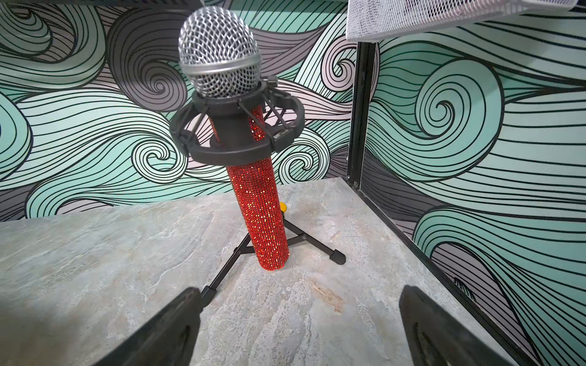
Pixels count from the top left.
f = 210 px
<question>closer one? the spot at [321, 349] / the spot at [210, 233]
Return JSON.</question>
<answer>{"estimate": "spot at [321, 349]"}</answer>
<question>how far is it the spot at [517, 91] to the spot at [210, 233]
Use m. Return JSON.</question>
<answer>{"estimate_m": 0.440}</answer>
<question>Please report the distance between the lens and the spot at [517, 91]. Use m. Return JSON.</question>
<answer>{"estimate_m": 0.217}</answer>
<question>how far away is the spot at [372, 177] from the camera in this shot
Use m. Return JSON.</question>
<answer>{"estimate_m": 0.515}</answer>
